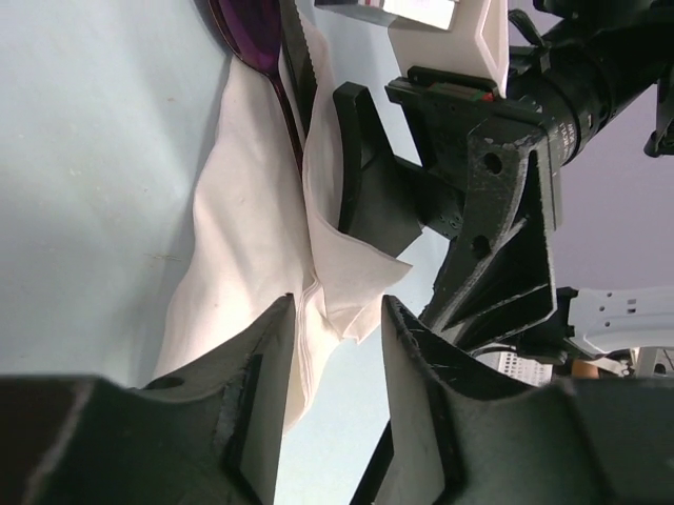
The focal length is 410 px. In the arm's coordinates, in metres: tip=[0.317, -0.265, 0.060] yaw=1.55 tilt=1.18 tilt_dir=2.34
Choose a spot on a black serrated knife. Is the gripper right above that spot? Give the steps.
Black serrated knife: at (296, 52)
Where the gripper would land: (230, 288)
Error right in the image: about 0.044 m
Error up in the image: about 0.106 m
Image right, in the arm's axes = (cos(yaw), sin(yaw)) = (cos(1.55), sin(1.55)) = (0.021, 1.000)
Image up, in the arm's axes = (-sin(yaw), cos(yaw)) = (-1.000, 0.021)
Move = error right * image right + error up * image up = 0.044 * (0.021, 1.000) + 0.106 * (-1.000, 0.021) = (-0.105, 0.046) m
Target = tip + move = (0.317, -0.265) + (-0.105, 0.046) = (0.212, -0.219) m
Length of the move = sqrt((-0.105)^2 + 0.046^2) = 0.115 m
Lined up (within 0.02 m)? 0.115 >= 0.02, so no
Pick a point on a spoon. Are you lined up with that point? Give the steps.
Spoon: at (249, 23)
Where the gripper would land: (230, 288)
Error right in the image: about 0.008 m
Error up in the image: about 0.106 m
Image right, in the arm's axes = (cos(yaw), sin(yaw)) = (cos(1.55), sin(1.55)) = (0.021, 1.000)
Image up, in the arm's axes = (-sin(yaw), cos(yaw)) = (-1.000, 0.021)
Move = error right * image right + error up * image up = 0.008 * (0.021, 1.000) + 0.106 * (-1.000, 0.021) = (-0.106, 0.010) m
Target = tip + move = (0.317, -0.265) + (-0.106, 0.010) = (0.211, -0.255) m
Length of the move = sqrt((-0.106)^2 + 0.010^2) = 0.106 m
Lined up (within 0.02 m)? 0.106 >= 0.02, so no
